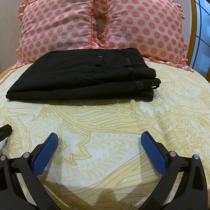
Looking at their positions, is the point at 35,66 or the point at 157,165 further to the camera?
the point at 35,66

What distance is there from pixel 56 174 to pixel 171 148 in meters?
0.14

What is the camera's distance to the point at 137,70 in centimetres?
15.0

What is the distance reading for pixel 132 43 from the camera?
1.053ft

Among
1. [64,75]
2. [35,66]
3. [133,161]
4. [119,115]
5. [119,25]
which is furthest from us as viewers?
[119,25]

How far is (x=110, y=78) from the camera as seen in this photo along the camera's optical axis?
0.14 metres

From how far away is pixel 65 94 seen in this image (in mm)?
143

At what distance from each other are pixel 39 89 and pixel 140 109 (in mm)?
171

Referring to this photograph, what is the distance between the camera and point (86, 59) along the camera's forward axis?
23.4 cm

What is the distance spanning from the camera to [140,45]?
1.050 feet

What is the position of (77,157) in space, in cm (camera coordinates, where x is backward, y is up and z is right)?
(-9.5, -5.8, -2.9)

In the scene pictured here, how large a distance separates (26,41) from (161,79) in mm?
578

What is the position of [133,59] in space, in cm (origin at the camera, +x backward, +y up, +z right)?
(-22.7, 11.3, 7.3)

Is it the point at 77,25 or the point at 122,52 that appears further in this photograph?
the point at 77,25

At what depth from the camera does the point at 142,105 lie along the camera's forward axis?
0.15 m

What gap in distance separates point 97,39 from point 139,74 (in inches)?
12.61

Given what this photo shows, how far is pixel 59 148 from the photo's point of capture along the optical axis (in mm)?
101
